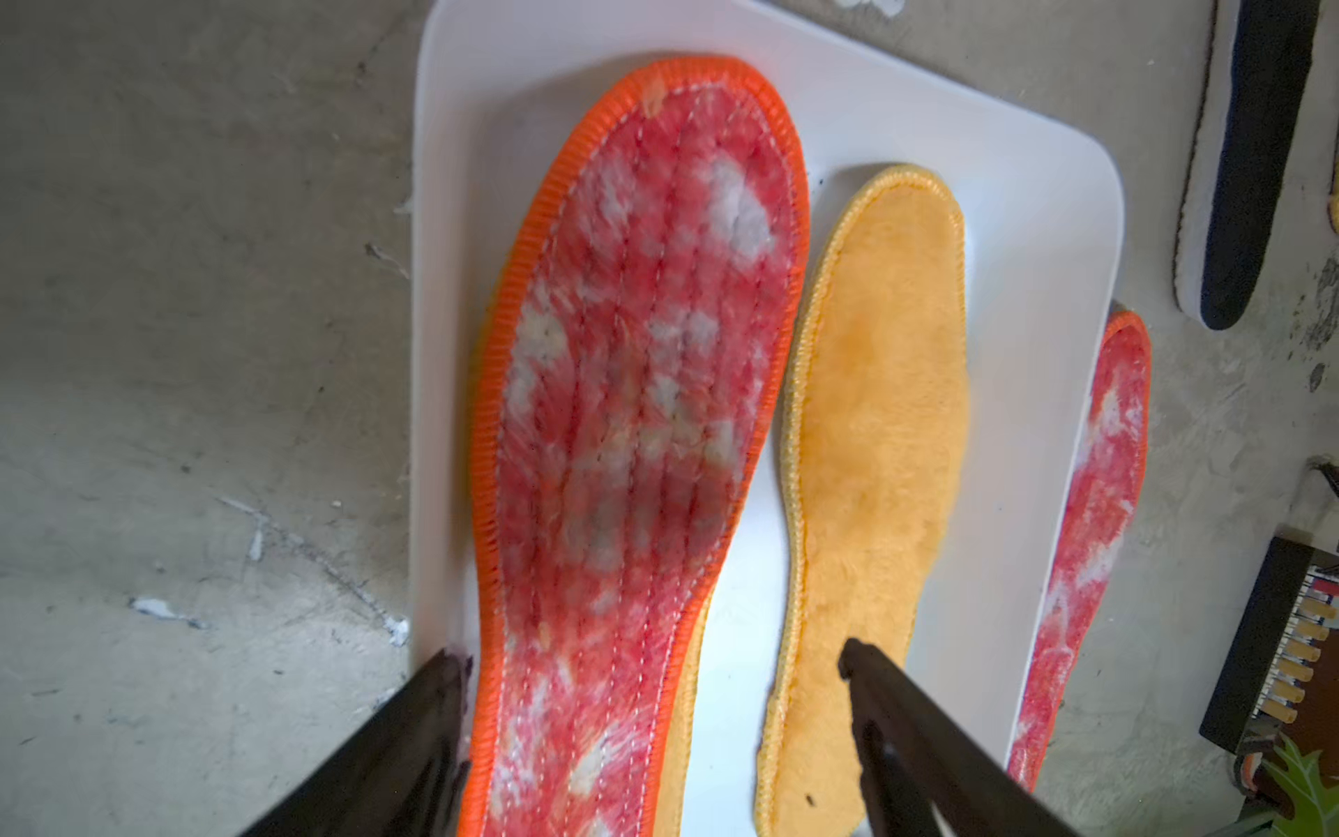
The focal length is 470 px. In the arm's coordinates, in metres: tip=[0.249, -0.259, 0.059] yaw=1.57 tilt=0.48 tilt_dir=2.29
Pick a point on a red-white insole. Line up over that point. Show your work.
Red-white insole: at (637, 377)
Spot straight below the gripper: (623, 598)
Offset right in the image ≈ 0.004 m
Offset up in the image ≈ 0.054 m
Image right, in the arm's axes = (cos(yaw), sin(yaw)) = (cos(1.57), sin(1.57)) = (0.001, 1.000)
Image up, in the arm's axes = (-sin(yaw), cos(yaw)) = (-1.000, 0.001)
Move = offset right × image right + offset up × image up = 0.004 × (0.001, 1.000) + 0.054 × (-1.000, 0.001) = (-0.054, 0.004) m
New position = tip + move = (0.249, -0.259) + (-0.054, 0.004) = (0.195, -0.255) m
Distance to move = √((-0.054)² + 0.004²) = 0.054 m
Already lined up (within 0.02 m)? 0.054 ≥ 0.02, so no
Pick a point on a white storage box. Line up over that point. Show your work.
White storage box: at (1029, 239)
Spot straight below the gripper: (623, 598)
Offset right in the image ≈ 0.140 m
Offset up in the image ≈ 0.092 m
Image right, in the arm's axes = (cos(yaw), sin(yaw)) = (cos(1.57), sin(1.57)) = (0.001, 1.000)
Image up, in the arm's axes = (-sin(yaw), cos(yaw)) = (-1.000, 0.001)
Move = offset right × image right + offset up × image up = 0.140 × (0.001, 1.000) + 0.092 × (-1.000, 0.001) = (-0.092, 0.140) m
New position = tip + move = (0.249, -0.259) + (-0.092, 0.140) = (0.157, -0.119) m
Distance to move = √((-0.092)² + 0.140²) = 0.168 m
Already lined up (within 0.02 m)? 0.168 ≥ 0.02, so no
